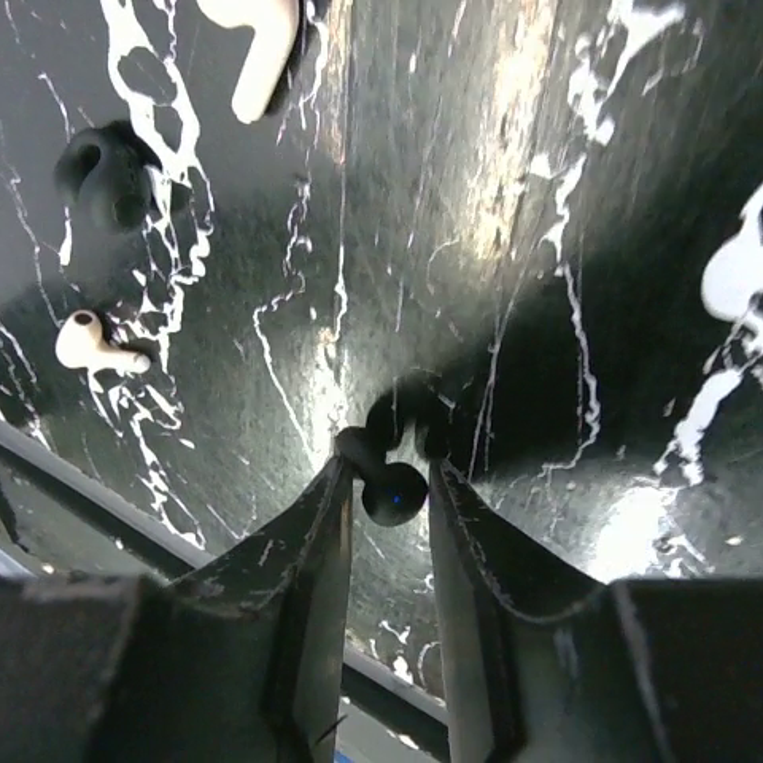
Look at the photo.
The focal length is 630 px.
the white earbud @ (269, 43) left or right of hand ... left
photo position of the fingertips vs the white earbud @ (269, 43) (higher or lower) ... lower
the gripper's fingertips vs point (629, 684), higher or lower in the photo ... higher
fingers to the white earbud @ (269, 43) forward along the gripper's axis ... 3.3 cm
